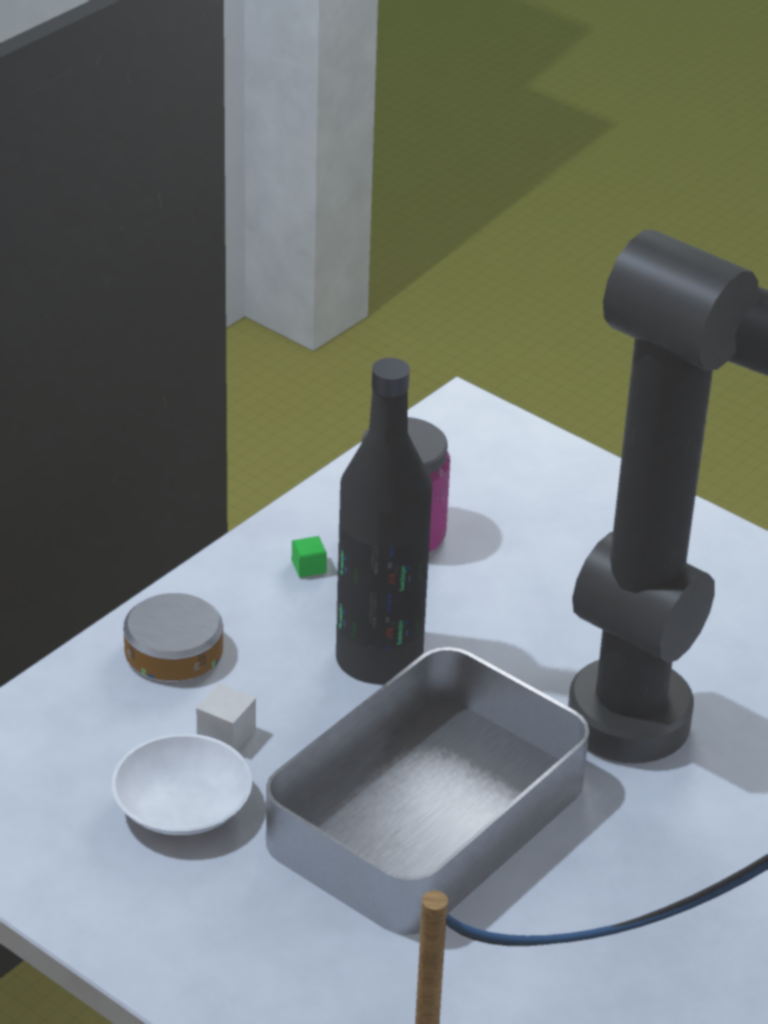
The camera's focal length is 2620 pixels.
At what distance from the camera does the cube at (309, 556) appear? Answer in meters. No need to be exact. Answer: around 2.3 m
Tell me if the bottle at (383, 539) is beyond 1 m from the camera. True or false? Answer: true
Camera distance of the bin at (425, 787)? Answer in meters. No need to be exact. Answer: around 2.1 m
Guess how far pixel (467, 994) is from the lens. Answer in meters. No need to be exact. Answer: around 2.0 m
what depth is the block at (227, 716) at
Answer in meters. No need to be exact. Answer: around 2.1 m
